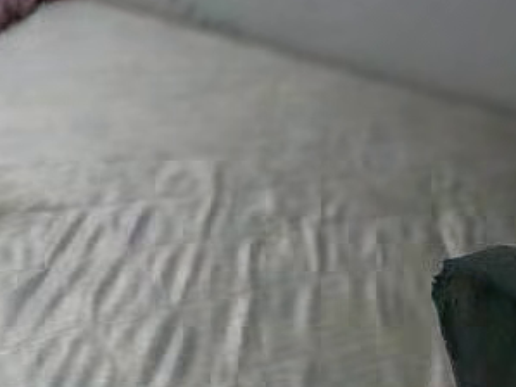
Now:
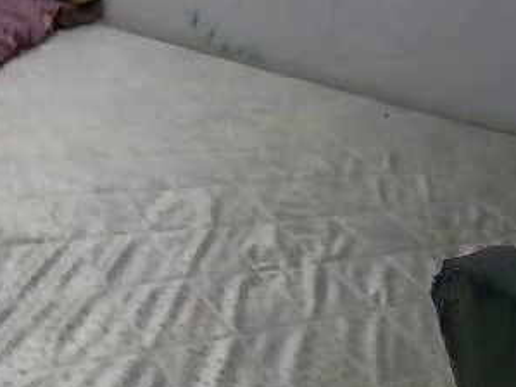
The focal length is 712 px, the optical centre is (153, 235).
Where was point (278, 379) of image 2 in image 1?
[295, 330]
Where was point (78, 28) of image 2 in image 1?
[61, 1]
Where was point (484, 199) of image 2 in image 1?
[456, 167]
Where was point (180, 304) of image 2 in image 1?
[198, 265]
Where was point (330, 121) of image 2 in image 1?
[311, 93]
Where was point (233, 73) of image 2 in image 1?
[215, 46]
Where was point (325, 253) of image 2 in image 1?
[321, 217]
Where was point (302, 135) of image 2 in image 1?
[287, 106]
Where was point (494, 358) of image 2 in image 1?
on the gripper
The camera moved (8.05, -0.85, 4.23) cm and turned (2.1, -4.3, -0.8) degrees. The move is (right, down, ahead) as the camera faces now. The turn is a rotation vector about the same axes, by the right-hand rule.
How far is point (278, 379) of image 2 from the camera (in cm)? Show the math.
Same point in image 1: (295, 330)
Lens distortion: small
Corrected for the turn = (295, 330) rotated by (-2.1, 4.3, 0.8) degrees = (351, 361)
Parallax in x = 351 - 278 = 73 px
Pixels from centre = 351 - 153 = 198 px
Depth = (focal length × move right - pixels from centre × move ahead) / parallax = (712 × 8.05 - 198 × 4.23) / 73 = (5731.6 - 837.54) / 73 = 4894.06 / 73 = 67.0 cm
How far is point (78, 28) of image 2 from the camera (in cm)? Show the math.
Same point in image 1: (61, 1)
Lens distortion: small
Corrected for the turn = (61, 1) rotated by (-2.1, 4.3, 0.8) degrees = (119, 30)
Parallax in x = 119 - 78 = 41 px
Pixels from centre = 119 - 153 = -34 px
Depth = (focal length × move right - pixels from centre × move ahead) / parallax = (712 × 8.05 - (-34) × 4.23) / 41 = (5731.6 - (-143.82)) / 41 = 5875.42 / 41 = 143.3 cm
